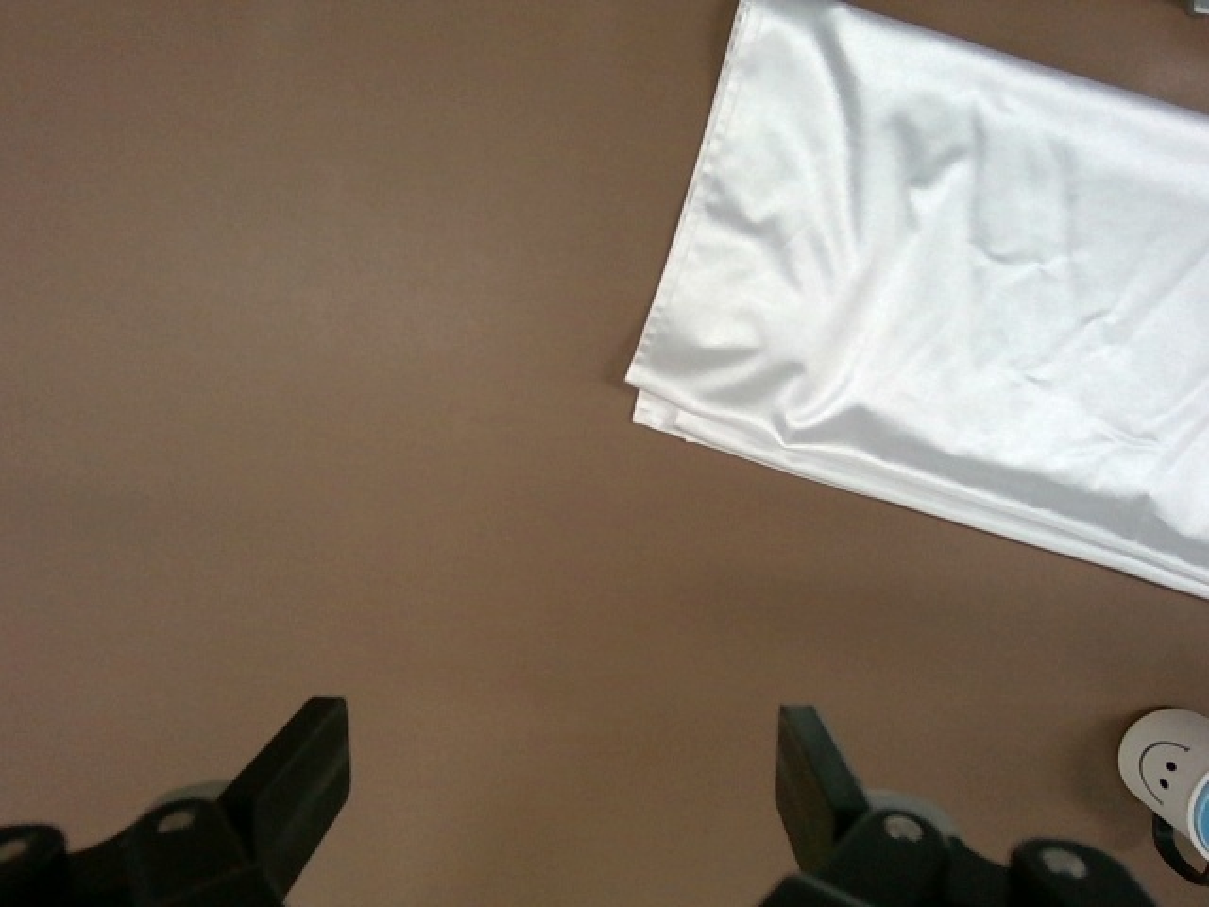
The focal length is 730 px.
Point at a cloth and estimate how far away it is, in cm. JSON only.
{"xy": [934, 293], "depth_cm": 57.8}
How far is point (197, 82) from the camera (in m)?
0.568
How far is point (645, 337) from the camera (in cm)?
57.6
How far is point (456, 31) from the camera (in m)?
0.563
